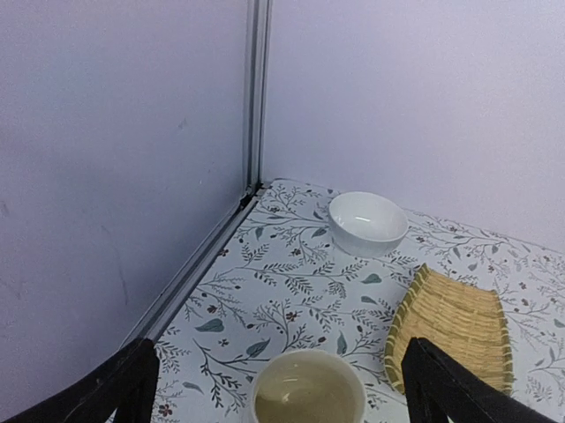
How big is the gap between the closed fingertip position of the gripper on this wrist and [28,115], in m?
0.24

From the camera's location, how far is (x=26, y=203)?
0.18 m

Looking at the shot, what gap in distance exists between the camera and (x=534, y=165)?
0.41 m

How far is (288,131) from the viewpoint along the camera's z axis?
55.5cm

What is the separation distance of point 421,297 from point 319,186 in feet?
1.03

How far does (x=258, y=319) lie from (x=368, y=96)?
0.39 metres

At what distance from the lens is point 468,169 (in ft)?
1.55

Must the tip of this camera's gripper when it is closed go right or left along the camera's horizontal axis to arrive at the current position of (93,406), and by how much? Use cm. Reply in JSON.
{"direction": "left", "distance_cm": 4.9}

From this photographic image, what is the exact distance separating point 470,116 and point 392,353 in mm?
399

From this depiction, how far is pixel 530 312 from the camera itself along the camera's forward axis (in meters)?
0.34

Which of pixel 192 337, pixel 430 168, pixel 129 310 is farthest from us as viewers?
pixel 430 168

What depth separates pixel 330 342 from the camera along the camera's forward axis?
12.62 inches

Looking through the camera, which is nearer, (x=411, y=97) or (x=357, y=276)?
(x=357, y=276)

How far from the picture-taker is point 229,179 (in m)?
0.54

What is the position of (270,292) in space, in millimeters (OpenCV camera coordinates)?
(-12, 109, 377)

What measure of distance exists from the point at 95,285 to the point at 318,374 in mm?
245

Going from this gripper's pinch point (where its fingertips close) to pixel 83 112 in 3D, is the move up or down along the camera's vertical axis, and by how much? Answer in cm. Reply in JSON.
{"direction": "up", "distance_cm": 13.6}

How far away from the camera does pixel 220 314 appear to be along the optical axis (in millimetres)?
343

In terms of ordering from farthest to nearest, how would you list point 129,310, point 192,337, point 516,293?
1. point 516,293
2. point 129,310
3. point 192,337

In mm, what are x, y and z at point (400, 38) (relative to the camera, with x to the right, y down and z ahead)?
(193, -270, 403)

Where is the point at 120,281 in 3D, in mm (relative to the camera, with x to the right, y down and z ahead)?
(-191, 89, 319)

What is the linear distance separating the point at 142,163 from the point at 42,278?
167 millimetres

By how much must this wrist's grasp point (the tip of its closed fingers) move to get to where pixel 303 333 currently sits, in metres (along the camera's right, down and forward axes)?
(0.027, 0.095, 0.235)

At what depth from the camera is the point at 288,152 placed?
22.85 inches

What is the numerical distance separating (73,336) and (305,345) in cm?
25.9

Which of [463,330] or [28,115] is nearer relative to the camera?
[28,115]

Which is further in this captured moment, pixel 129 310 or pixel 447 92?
pixel 447 92
